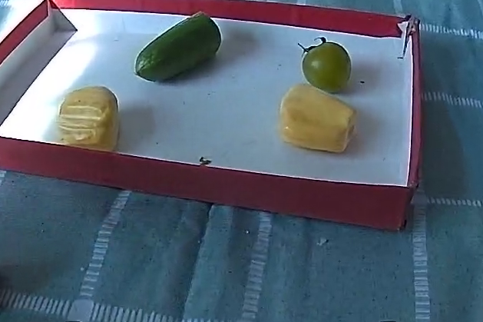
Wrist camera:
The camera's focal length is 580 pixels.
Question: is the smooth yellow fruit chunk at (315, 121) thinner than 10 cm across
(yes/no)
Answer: Yes.

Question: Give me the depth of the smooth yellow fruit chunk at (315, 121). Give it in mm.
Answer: Looks like 352 mm.

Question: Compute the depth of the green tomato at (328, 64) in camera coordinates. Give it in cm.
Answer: I'd say 38.9 cm.

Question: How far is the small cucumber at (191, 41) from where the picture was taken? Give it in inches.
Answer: It's about 16.2 in away.

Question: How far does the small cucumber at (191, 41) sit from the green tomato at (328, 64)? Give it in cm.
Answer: I get 10.2 cm.

